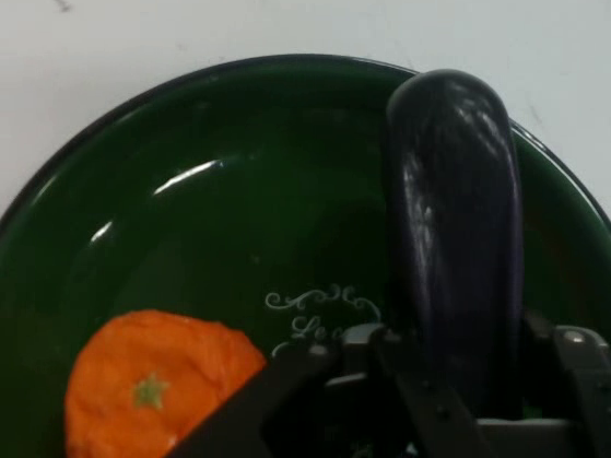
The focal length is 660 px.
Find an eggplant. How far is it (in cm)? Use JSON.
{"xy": [454, 230], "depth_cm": 15.6}
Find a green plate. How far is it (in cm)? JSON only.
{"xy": [165, 218], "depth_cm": 24.4}
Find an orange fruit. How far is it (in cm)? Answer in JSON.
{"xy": [159, 382], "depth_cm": 18.5}
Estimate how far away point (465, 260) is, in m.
0.16
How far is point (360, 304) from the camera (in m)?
0.24
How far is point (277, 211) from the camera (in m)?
0.25
